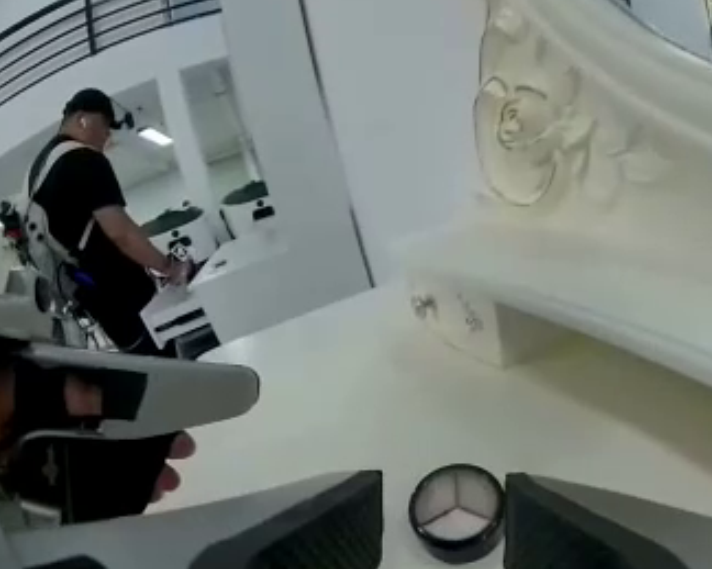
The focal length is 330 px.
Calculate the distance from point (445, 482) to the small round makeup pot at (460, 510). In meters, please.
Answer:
0.019 m.
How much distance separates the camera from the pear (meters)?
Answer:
Not in frame.
